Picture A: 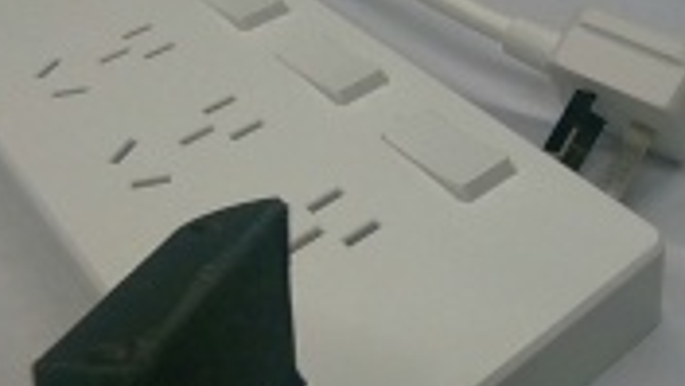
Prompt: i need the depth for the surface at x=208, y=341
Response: 77 millimetres

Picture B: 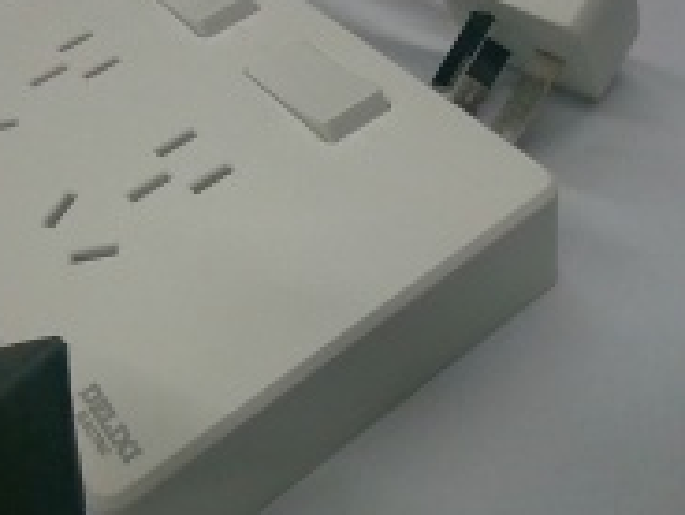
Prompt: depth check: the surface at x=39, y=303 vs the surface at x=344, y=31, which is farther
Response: The surface at x=344, y=31

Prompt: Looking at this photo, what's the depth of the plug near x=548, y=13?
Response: 148 millimetres

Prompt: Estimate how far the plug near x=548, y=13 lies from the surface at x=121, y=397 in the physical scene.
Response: 100 millimetres

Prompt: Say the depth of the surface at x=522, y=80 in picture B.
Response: 164 millimetres

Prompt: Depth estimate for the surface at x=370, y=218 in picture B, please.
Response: 130 millimetres

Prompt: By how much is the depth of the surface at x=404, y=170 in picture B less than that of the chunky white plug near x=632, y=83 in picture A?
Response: 43 millimetres

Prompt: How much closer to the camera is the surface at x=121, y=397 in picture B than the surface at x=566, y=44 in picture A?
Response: 74 millimetres

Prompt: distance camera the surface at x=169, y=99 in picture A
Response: 211 millimetres

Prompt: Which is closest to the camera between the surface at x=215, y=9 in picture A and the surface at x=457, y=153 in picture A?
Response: The surface at x=457, y=153 in picture A

